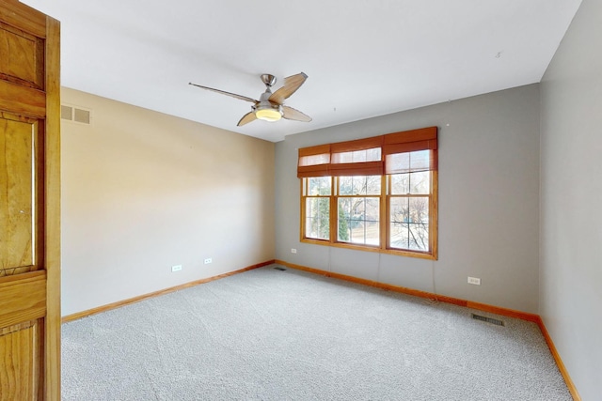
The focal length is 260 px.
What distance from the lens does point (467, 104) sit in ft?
10.9

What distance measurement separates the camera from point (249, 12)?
71.9 inches

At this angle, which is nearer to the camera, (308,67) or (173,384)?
(173,384)

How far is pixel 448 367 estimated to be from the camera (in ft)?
7.04

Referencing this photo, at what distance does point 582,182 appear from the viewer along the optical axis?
1753 millimetres

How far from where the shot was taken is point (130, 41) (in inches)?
84.6

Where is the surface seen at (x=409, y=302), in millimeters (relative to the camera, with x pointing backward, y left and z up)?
(-3455, -1464, -1382)

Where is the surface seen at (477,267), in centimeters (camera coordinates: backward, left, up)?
(-325, -224, -85)

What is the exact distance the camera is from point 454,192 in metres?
3.42

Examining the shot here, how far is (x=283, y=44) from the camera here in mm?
2182

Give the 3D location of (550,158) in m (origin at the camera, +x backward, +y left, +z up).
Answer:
(-2.51, -2.44, 0.41)

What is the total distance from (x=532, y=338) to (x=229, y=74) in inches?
160

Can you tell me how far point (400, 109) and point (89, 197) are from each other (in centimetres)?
429

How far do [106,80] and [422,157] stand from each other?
4.00 metres

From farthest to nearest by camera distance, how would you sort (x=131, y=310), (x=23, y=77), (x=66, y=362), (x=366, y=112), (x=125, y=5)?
(x=366, y=112), (x=131, y=310), (x=66, y=362), (x=125, y=5), (x=23, y=77)

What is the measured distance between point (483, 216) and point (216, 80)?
11.7ft

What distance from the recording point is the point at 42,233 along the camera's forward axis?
1.01 m

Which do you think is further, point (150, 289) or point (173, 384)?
point (150, 289)

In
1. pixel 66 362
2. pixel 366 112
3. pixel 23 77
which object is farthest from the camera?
pixel 366 112

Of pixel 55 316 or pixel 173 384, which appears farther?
pixel 173 384

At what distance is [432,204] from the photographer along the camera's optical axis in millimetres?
3600

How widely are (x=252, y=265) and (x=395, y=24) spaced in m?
4.47

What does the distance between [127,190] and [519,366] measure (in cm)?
464
